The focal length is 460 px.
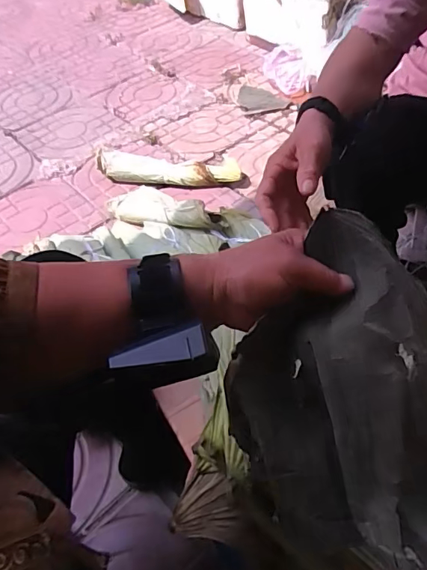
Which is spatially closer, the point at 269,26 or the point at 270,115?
the point at 270,115

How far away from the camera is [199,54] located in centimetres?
176.1

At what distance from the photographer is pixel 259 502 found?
442 mm

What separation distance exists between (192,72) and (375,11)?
1203 millimetres

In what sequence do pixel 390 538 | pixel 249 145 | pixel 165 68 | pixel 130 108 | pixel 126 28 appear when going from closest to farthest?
pixel 390 538 → pixel 249 145 → pixel 130 108 → pixel 165 68 → pixel 126 28

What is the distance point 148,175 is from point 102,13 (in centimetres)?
124.7

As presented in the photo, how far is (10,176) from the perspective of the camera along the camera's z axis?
1408 mm

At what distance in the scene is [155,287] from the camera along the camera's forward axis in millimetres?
322

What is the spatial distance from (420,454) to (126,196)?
1.09 m

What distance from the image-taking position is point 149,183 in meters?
1.26

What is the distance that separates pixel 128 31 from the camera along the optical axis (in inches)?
77.34

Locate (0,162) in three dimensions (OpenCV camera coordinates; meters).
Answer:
(-0.639, -0.371, 1.457)

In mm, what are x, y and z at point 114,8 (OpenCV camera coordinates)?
(-437, -1232, 2097)

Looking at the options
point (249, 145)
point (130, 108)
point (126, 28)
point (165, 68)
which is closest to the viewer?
point (249, 145)

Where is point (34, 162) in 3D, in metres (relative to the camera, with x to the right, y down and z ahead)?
(-0.532, -0.365, 1.431)

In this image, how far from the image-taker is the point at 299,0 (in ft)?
5.01

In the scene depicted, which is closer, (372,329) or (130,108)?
(372,329)

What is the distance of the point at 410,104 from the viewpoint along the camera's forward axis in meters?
0.78

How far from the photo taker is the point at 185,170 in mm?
1263

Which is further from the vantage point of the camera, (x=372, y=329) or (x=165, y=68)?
(x=165, y=68)

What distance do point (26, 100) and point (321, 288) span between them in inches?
65.05

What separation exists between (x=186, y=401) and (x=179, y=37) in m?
1.67

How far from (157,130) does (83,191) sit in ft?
1.06
